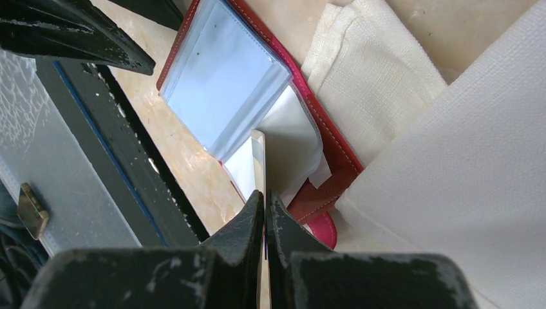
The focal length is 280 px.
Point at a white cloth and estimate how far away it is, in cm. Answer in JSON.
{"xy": [376, 71], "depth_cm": 14.1}
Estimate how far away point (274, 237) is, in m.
0.085
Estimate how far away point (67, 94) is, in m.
0.316
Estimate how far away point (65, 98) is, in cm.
32.2
